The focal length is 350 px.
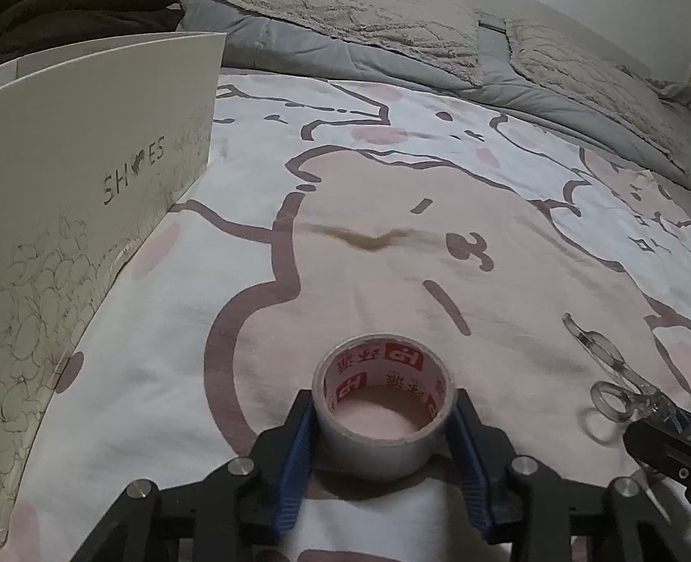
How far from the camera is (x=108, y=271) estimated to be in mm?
151

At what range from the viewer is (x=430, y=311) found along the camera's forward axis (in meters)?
0.163

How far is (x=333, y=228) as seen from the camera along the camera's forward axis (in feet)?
0.678

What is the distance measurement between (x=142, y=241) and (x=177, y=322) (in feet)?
0.263

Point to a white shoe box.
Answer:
(67, 215)

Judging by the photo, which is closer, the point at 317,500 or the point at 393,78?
the point at 317,500

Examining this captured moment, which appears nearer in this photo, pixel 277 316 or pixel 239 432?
pixel 239 432

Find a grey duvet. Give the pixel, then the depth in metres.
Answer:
(555,95), 0.718 metres

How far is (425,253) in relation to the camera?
19.8cm

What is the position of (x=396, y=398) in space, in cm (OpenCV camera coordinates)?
(1.8, 4.3, 12.4)

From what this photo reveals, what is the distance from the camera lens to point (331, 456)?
0.102m

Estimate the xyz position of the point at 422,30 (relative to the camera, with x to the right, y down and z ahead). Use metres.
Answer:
(0.167, -0.616, 0.690)

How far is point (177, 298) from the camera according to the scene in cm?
14.8

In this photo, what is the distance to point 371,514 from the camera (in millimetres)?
90

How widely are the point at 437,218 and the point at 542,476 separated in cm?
19.3

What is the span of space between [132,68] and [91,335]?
121mm

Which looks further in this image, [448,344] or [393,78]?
[393,78]

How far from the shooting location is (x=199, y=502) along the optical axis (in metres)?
0.062

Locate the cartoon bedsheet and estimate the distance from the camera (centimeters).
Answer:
(440, 238), 21.3 centimeters

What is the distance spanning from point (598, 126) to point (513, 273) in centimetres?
88.8

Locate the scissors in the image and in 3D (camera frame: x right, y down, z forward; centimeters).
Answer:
[606, 356], at (13.8, 3.8, 14.7)
